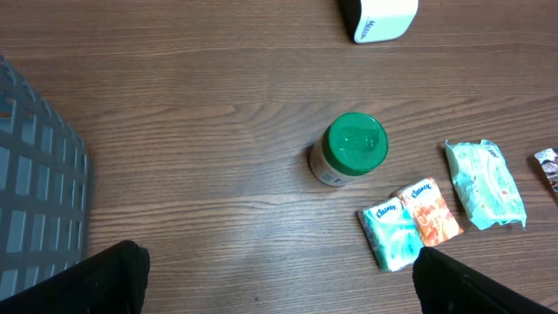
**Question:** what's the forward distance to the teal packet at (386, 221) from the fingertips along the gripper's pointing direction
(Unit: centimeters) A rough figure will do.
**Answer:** 19

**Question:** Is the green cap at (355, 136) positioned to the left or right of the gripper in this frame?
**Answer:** right

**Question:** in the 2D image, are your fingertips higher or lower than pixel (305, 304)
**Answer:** higher

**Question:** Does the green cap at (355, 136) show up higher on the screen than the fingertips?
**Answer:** yes

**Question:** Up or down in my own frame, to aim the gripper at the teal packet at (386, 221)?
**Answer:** down

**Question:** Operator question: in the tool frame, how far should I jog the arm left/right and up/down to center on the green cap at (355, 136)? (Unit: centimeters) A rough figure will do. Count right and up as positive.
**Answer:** 8, -4

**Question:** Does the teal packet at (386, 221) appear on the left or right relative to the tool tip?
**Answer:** right

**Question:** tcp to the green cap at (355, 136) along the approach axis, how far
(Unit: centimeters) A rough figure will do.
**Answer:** 20

